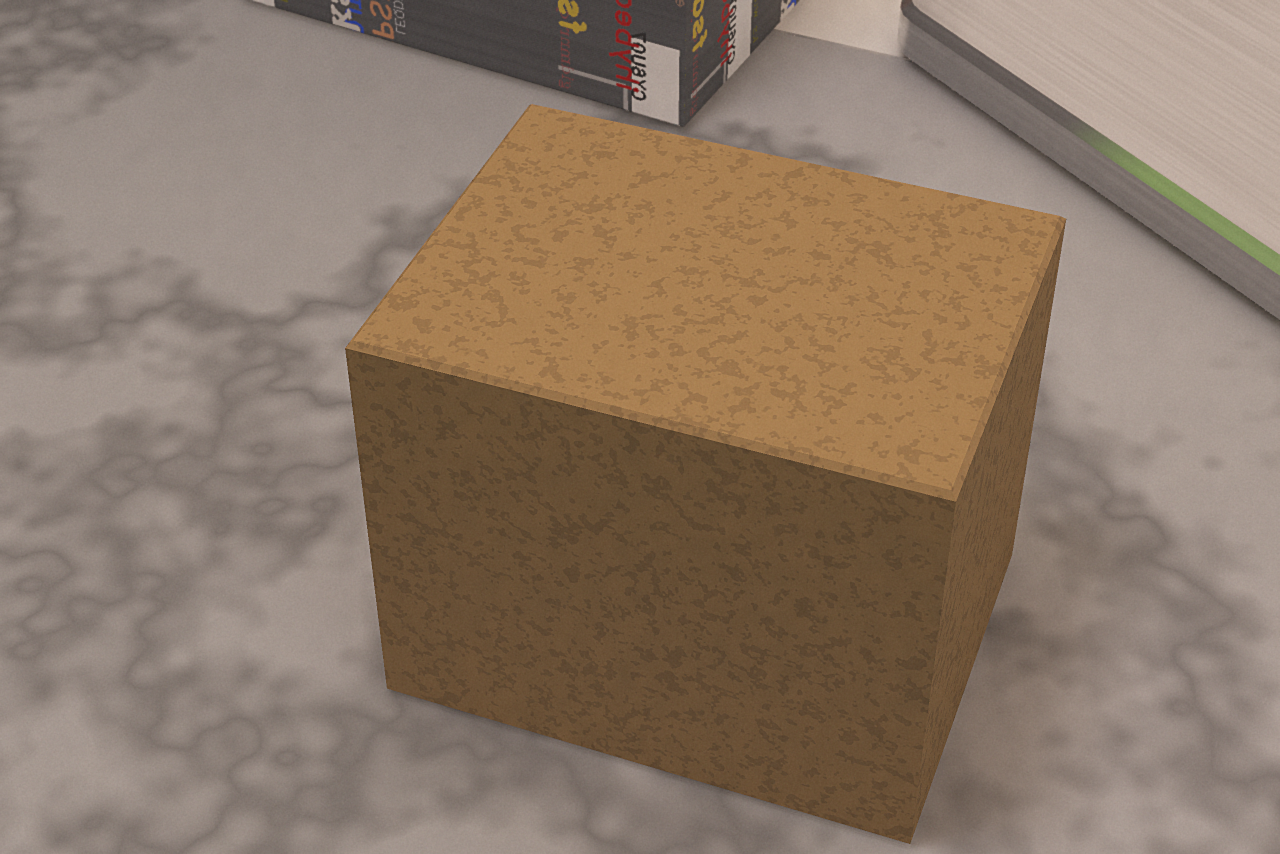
[request] What's the distance between the surface at 767,302 and the box at 704,457 (m)?
[reply] The distance of the surface at 767,302 from the box at 704,457 is about 0.026 m.
[request] Answer this for the image: the surface at 338,133 closer to the camera than the box at 704,457?
[reply] No
[request] What's the distance to the surface at 921,271 from the camera position (m)?
[reply] The surface at 921,271 lies at roughly 0.268 m from the camera.
[request] What distance separates the surface at 440,595 from the camera (m)?
[reply] Judging by eye, the surface at 440,595 is 0.282 m from the camera.
